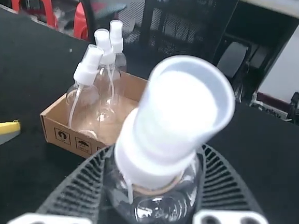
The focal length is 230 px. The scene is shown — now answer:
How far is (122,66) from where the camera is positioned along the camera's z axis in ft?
1.163

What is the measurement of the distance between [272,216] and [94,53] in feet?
0.948

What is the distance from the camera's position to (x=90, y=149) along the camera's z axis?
30.4cm

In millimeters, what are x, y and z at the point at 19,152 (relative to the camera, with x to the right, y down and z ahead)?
(-167, 52, 306)

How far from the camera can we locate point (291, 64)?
138.3cm

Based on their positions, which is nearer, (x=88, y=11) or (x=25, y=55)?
(x=25, y=55)

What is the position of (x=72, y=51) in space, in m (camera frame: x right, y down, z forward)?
(-0.157, -0.124, 0.480)

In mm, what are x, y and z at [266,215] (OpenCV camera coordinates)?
(145, 128, 293)

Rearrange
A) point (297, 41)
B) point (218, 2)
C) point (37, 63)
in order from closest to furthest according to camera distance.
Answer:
point (37, 63) < point (218, 2) < point (297, 41)

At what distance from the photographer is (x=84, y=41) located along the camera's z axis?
514mm

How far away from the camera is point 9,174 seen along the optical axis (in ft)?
0.931

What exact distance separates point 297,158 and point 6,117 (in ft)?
1.439

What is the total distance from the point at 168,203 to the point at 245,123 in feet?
1.120

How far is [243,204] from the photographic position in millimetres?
88

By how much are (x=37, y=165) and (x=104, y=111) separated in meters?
0.118

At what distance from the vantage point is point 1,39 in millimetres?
473

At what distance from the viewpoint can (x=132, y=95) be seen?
0.408 meters

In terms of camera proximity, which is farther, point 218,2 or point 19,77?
point 218,2

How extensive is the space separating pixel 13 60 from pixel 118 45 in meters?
0.235

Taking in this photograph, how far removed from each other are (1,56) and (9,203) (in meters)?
0.294

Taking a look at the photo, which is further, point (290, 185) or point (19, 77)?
point (19, 77)

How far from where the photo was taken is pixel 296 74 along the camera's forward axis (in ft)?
4.572

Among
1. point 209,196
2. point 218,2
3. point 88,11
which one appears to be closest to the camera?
point 209,196
